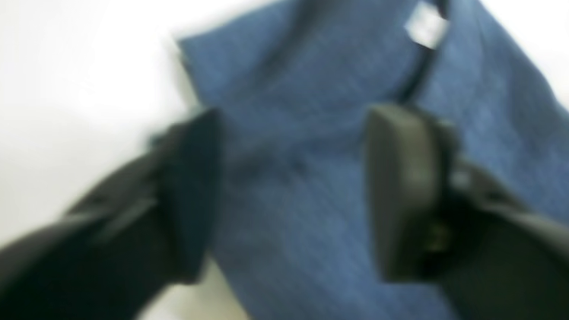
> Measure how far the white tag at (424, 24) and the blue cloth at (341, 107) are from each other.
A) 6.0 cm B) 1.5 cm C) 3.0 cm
A) 6.0 cm
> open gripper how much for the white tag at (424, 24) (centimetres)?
1.9 cm
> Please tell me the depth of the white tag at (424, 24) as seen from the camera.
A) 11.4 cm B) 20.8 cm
B) 20.8 cm
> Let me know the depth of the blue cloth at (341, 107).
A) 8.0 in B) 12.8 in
A) 8.0 in
